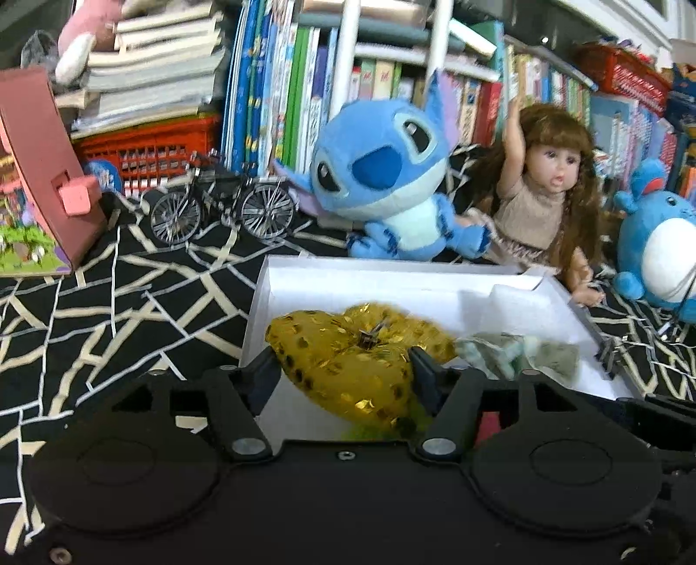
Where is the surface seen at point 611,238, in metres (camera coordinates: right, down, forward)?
(0.452, -0.060, 0.414)

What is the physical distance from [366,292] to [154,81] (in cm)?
33.8

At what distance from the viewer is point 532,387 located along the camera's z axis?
7.9 centimetres

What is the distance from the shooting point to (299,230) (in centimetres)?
40.8

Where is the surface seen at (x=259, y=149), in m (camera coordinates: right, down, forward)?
(-0.107, -0.154, 0.370)

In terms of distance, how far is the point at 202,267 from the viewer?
308 millimetres

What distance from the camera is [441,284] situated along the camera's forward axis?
0.298 meters

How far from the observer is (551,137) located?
0.285m

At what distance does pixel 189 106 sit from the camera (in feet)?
0.956

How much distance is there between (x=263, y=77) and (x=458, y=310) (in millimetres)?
334

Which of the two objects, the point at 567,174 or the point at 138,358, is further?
the point at 567,174

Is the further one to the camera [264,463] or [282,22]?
[282,22]

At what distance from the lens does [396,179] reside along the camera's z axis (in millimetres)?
288

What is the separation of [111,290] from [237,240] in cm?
15.8

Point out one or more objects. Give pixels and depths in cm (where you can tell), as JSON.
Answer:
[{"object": "doll", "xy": [544, 196], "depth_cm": 33.2}, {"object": "white box", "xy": [392, 283], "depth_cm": 29.2}, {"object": "round blue plush", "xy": [661, 244]}, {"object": "model bicycle", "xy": [218, 209], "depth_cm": 35.7}, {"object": "floral bow", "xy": [518, 352]}, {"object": "red basket", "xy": [144, 144], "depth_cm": 32.0}]

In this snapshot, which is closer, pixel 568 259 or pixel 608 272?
pixel 568 259

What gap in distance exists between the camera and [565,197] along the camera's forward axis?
0.329 metres

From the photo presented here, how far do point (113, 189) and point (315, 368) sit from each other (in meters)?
0.389
